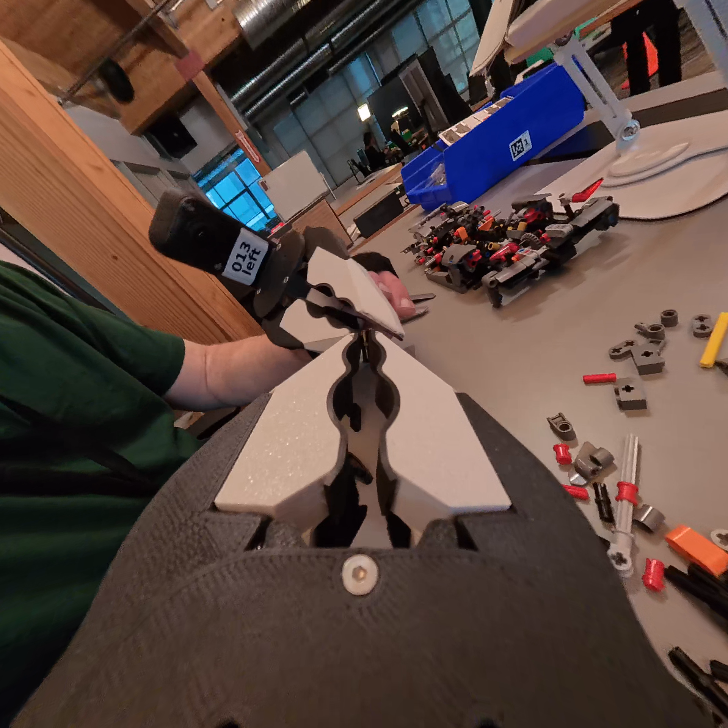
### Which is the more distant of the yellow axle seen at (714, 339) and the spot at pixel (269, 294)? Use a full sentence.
Between the spot at pixel (269, 294) and the yellow axle seen at (714, 339), the one that lies farther from the camera is the spot at pixel (269, 294).

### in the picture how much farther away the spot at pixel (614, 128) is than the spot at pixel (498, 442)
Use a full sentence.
The offset in depth of the spot at pixel (614, 128) relative to the spot at pixel (498, 442) is 279mm.

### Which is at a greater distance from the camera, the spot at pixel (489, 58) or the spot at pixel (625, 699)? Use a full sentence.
Between the spot at pixel (489, 58) and the spot at pixel (625, 699), the object deeper in the scene is the spot at pixel (489, 58).

